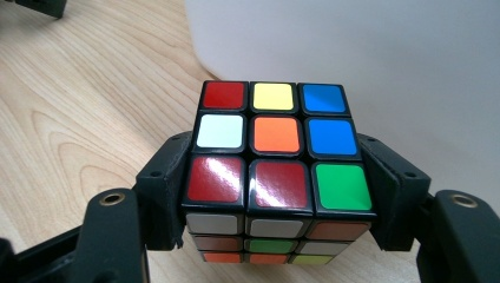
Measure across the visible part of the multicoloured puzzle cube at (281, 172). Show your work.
Real size ≈ 5.6 cm
Edges: (189, 172), (364, 172)
Size in the image = 364 - 189 = 175 px
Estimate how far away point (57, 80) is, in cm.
22.1
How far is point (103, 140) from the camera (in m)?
0.186
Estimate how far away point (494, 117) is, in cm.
9.1
